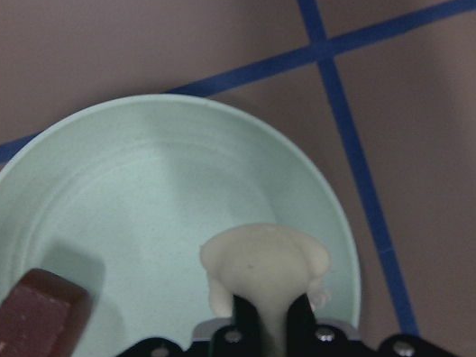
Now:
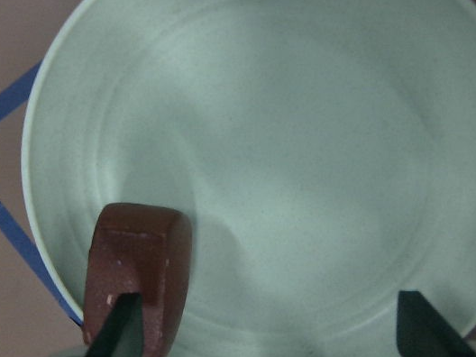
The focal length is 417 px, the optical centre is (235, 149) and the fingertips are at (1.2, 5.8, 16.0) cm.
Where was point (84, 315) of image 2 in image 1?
out of view
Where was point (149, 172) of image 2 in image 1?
[72, 254]
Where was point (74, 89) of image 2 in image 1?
[37, 172]
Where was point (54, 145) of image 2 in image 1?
[3, 212]
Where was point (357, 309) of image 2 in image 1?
out of view
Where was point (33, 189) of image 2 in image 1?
out of view
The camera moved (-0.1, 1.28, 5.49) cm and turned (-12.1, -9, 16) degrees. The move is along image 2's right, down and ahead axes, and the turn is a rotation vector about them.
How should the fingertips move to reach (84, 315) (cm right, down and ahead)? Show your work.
Same point in image 1: out of view, so can't triangulate
Depth by eye: about 16.1 cm
Right of the camera = (x - centre x) * depth / focal length = (84 - 235) * 16.1 / 417 = -5.8 cm
Down from the camera = (y - centre y) * depth / focal length = (315 - 149) * 16.1 / 417 = 6.4 cm
Offset = (right, down, depth) - fingertips = (-5.8, 6.4, 16.1) - (1.2, 5.8, 16.0) = (-7.0, 0.6, 0.1) cm
Would the fingertips close on that exact spot? no
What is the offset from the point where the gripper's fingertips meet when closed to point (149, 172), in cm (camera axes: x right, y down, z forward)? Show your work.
Same point in image 1: (72, 254)
Lens distortion: small
Without the rotation = (72, 254) rotated by (12.1, 9, -16) degrees = (168, 191)
Shift in x = 168 - 149 = 19 px
Pixels from centre = 168 - 235 = -67 px
Depth = (focal length * move right - pixels from centre * move ahead) / shift = (417 * (-0.1) - (-67) * 5.49) / 19 = (-41.7 - (-367.83)) / 19 = 326.13 / 19 = 17.2 cm
Right of the camera = (x - centre x) * depth / focal length = (149 - 235) * 17.2 / 417 = -3.5 cm
Down from the camera = (y - centre y) * depth / focal length = (172 - 149) * 17.2 / 417 = 0.9 cm
Offset = (right, down, depth) - fingertips = (-3.5, 0.9, 17.2) - (1.2, 5.8, 16.0) = (-4.7, -4.9, 1.2) cm
Would the fingertips close on that exact spot? no
